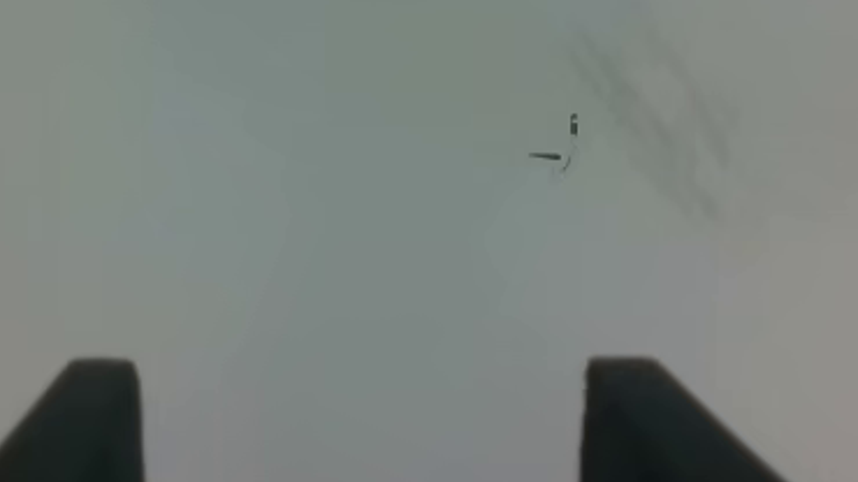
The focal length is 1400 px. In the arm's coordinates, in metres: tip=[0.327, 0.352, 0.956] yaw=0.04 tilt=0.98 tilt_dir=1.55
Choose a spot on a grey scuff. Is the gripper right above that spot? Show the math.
Grey scuff: at (648, 107)
Going straight down, the gripper lands: below the picture
Offset right in the picture ≈ 0.109 m
Offset up in the picture ≈ 0.172 m
Picture right, in the arm's axes = (cos(yaw), sin(yaw)) = (cos(0.04), sin(0.04)) = (0.999, 0.040)
Picture up, in the arm's axes = (-sin(yaw), cos(yaw)) = (-0.040, 0.999)
Move = offset right · picture right + offset up · picture up = 0.109 · (0.999, 0.040) + 0.172 · (-0.040, 0.999) = (0.102, 0.176) m
Target = tip + move = (0.327, 0.352) + (0.102, 0.176) = (0.429, 0.528) m
Length of the move = √(0.102² + 0.176²) = 0.203 m
Lined up (within 0.02 m)? 0.203 ≥ 0.02, so no
